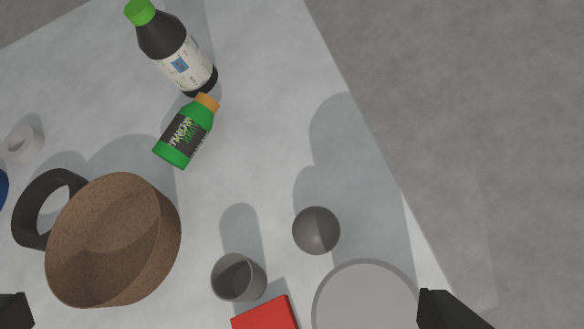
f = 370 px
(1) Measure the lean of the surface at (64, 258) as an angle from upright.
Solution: Approx. 7°
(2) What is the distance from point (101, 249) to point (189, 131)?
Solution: Approx. 0.175 metres
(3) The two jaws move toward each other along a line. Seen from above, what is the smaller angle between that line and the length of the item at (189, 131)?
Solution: Approx. 58°
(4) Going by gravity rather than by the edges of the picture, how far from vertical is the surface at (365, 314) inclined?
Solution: Approx. 90°
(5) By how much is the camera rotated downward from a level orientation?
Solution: Approx. 60°
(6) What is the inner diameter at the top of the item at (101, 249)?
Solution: Approx. 0.141 metres
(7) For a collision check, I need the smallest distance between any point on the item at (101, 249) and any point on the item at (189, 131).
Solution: Approx. 0.031 metres
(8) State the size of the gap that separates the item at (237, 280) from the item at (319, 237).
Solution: Approx. 0.041 metres
